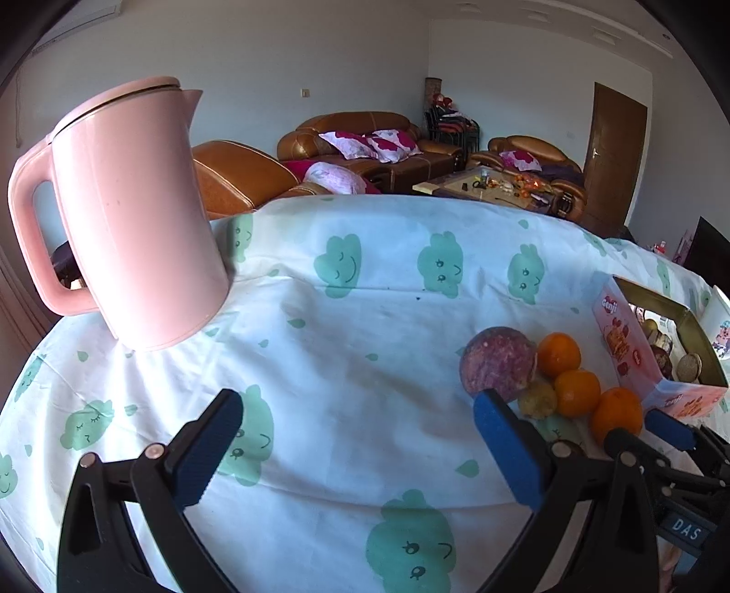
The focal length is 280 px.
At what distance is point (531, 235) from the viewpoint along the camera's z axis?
0.799ft

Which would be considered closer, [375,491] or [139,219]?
[375,491]

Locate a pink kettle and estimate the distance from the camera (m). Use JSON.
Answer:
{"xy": [132, 210], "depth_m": 0.139}

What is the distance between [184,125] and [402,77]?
13.564 feet

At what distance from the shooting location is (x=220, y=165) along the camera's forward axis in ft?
2.903

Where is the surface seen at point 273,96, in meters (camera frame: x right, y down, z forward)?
(-0.727, -1.900, 1.840)

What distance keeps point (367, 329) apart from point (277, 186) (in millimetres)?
938

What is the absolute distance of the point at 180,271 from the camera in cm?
19.2

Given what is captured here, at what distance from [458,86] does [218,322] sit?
4730 millimetres

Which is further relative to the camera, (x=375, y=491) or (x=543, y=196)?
(x=543, y=196)

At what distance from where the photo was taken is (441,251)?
0.817ft

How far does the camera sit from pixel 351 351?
19.8cm

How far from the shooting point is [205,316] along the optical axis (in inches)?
8.79

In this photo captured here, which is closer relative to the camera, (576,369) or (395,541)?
(395,541)

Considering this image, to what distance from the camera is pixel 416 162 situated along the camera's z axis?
236.4 centimetres

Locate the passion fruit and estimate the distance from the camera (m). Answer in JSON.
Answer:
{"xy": [497, 365], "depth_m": 0.141}

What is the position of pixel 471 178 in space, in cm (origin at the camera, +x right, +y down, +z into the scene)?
(83.3, -96.8, 174.1)

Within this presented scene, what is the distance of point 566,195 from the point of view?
227.8cm

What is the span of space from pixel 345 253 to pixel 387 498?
0.675 ft
